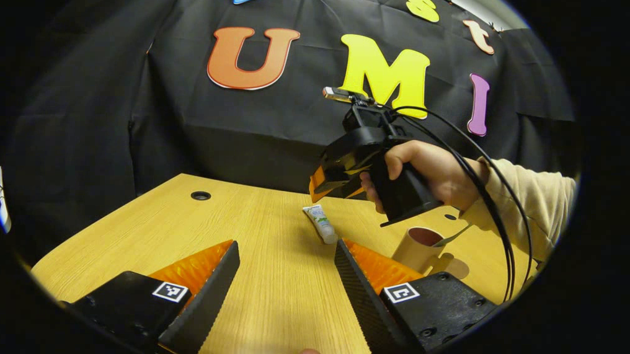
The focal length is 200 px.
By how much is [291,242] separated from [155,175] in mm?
542

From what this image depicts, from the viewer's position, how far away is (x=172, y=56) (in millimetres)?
406

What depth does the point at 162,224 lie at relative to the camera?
10.77 inches

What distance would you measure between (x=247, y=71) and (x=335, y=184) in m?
0.486

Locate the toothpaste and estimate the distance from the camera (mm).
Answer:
[320,223], 405 mm

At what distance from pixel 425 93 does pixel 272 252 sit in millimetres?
713

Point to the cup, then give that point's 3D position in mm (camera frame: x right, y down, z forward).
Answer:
(420,246), at (152, 112, 237)

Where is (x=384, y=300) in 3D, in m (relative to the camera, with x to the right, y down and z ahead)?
(0.035, 0.066, 0.073)

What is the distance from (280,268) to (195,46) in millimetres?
744

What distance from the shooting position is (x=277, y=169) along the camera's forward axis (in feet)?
1.960

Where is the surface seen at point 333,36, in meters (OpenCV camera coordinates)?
(0.081, -0.531, 0.512)

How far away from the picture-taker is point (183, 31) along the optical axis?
15.18 inches

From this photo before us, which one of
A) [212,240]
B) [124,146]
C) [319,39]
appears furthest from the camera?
[319,39]

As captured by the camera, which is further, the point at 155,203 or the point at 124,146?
the point at 124,146

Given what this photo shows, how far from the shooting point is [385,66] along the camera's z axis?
540mm

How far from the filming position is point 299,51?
518 millimetres

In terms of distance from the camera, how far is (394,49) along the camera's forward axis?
523 mm

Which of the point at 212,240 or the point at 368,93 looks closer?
the point at 212,240

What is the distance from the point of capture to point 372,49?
1.714 ft

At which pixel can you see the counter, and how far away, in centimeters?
[144, 229], 23.7 centimeters
